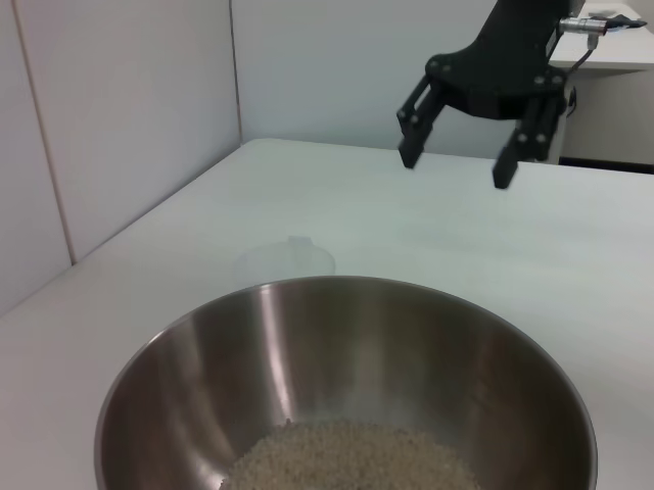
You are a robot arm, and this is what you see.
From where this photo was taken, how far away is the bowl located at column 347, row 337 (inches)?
15.6
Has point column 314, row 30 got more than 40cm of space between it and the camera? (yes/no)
yes
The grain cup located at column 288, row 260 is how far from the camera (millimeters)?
583
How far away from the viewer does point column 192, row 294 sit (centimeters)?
53.6
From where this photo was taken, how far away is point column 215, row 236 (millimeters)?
631
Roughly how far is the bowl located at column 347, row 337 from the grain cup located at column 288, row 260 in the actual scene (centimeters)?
19.8
